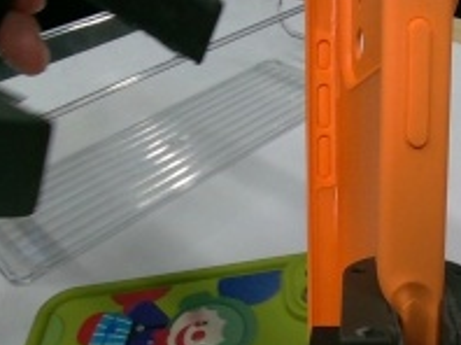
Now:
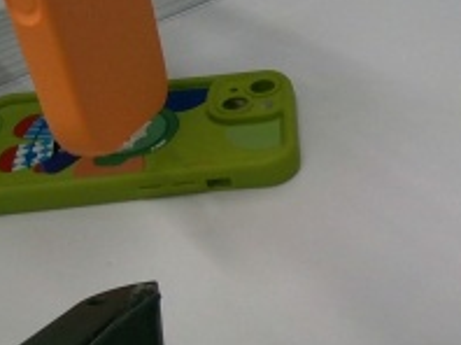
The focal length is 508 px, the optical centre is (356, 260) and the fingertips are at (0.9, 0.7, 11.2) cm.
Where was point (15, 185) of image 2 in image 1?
out of view
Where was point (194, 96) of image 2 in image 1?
[265, 283]
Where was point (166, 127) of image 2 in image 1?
[244, 328]
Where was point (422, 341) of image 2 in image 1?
out of view
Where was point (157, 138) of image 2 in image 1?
out of view
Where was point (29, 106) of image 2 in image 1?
[90, 301]
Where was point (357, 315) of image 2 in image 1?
out of view
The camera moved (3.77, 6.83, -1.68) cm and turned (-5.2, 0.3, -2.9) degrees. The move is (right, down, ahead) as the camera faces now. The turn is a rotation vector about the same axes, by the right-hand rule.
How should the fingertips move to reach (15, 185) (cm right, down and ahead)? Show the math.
Match in image 1: out of view, so can't triangulate
Depth ≈ 20.7 cm
Right of the camera ≈ -14.1 cm
Down from the camera ≈ -3.1 cm
From the fingertips = (right, down, depth) - fingertips = (-14.1, -3.1, 20.7) - (0.9, 0.7, 11.2) = (-15.0, -3.8, 9.5) cm
If I closed now, would that point be between the fingertips? no
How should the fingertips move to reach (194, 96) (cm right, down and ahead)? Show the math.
Match in image 1: (265, 283)
Lens distortion: small
With the camera's turn undone = (265, 283) rotated by (5.2, -0.3, 2.9) degrees = (262, 232)
Disparity in y = 232 - 96 = 136 px
Pixels from centre = 232 - 260 = -28 px
Depth = (focal length × move down - pixels from centre × move ahead) / disparity = (508 × 6.83 - (-28) × (-1.68)) / 136 = (3469.64 - 47.04) / 136 = 3422.6 / 136 = 25.2 cm
Right of the camera = (x - centre x) × depth / focal length = (194 - 356) × 25.2 / 508 = -8.0 cm
Down from the camera = (y - centre y) × depth / focal length = (96 - 260) × 25.2 / 508 = -8.1 cm
From the fingertips = (right, down, depth) - fingertips = (-8.0, -8.1, 25.2) - (0.9, 0.7, 11.2) = (-8.9, -8.8, 14.0) cm
If I closed now, would that point be between the fingertips? no
